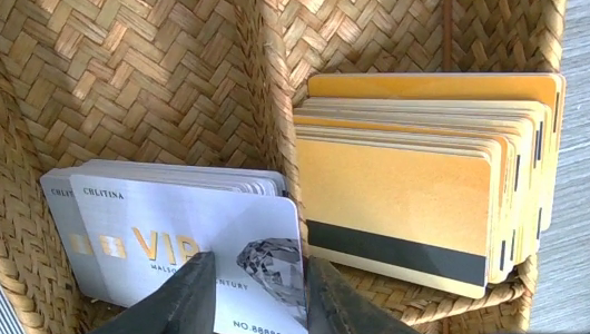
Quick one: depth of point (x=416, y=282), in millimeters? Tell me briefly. The distance between the lens and point (x=416, y=282) is 179 millimeters.
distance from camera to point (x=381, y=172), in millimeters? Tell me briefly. Point (x=381, y=172) lies at roughly 168 millimeters from the camera.
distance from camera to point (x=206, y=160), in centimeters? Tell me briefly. Seen from the camera, point (x=206, y=160) lies at a depth of 19.1 centimeters.
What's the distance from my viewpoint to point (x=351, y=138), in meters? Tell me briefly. The range from the camera to point (x=351, y=138) is 0.172 meters.
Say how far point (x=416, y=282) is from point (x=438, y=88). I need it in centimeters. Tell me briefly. The estimated distance from point (x=438, y=88) to point (x=416, y=282) is 7.0 centimeters.
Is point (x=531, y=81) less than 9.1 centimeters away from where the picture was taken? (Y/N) N
